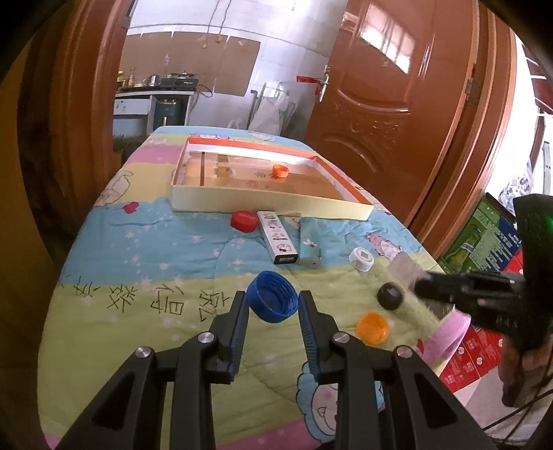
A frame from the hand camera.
Find the depth of the pastel cartoon-print quilt @ [145, 242]. I need it in cm.
Answer:
About 18 cm
Q: distance between the surface at [269, 152] and the pastel cartoon-print quilt @ [145, 242]? I need it in cm.
Answer:
About 35 cm
Seen from the camera, which is farther off, the surface at [269, 152] or the surface at [119, 140]?
Answer:
The surface at [119, 140]
Which object, the surface at [112, 281] or the surface at [332, 331], has more distance to the camera?
Answer:
The surface at [112, 281]
What's the distance to the surface at [206, 110] from the camera position? I need it in cm.
Answer:
About 172 cm
